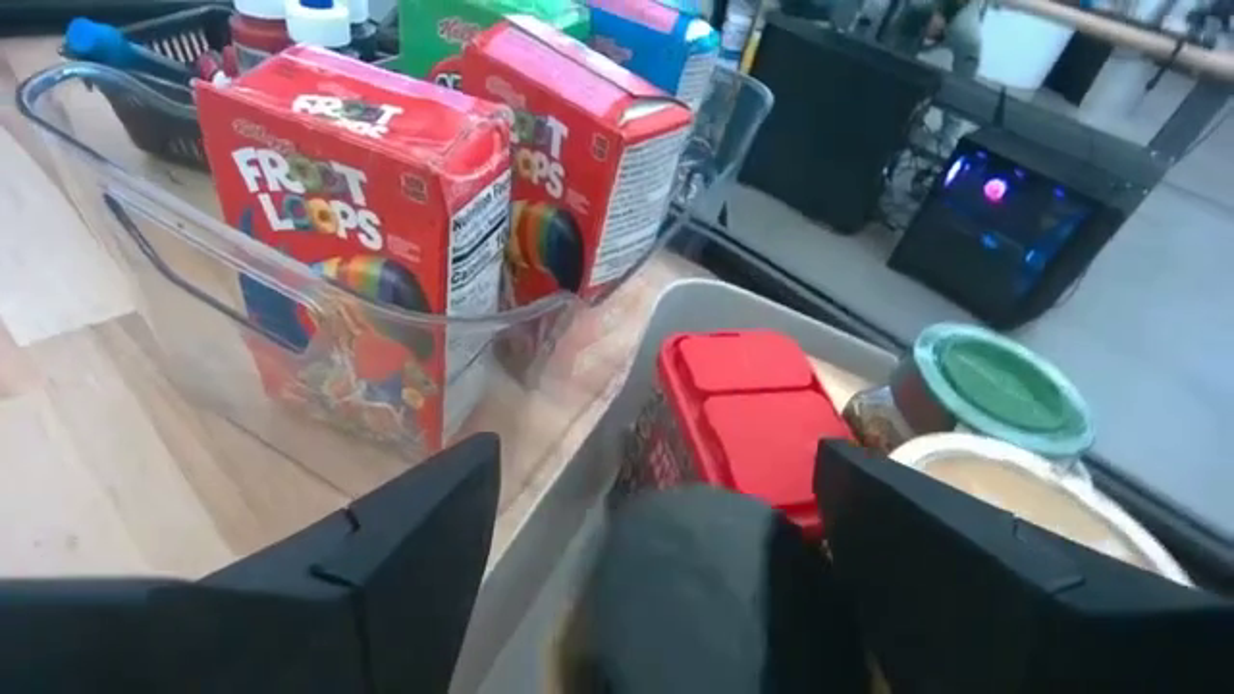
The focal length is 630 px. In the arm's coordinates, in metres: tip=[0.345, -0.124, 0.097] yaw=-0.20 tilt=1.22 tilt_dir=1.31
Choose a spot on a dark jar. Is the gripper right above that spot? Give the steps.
Dark jar: at (697, 590)
Spot straight below the gripper: (666, 477)
Gap right in the picture ≈ 0.003 m
Gap up in the picture ≈ -0.023 m
Picture right, in the arm's axes = (cos(yaw), sin(yaw)) = (cos(-0.20), sin(-0.20)) = (0.980, -0.199)
Picture up, in the arm's axes = (-sin(yaw), cos(yaw)) = (0.199, 0.980)
Move = gap right · picture right + gap up · picture up = 0.003 · (0.980, -0.199) + (-0.023) · (0.199, 0.980) = (-0.002, -0.023) m
New position = tip + move = (0.345, -0.124) + (-0.002, -0.023) = (0.343, -0.147) m
Distance to move = √((-0.002)² + (-0.023)²) = 0.023 m
Lined up (within 0.02 m)? 0.023 ≥ 0.02, so no
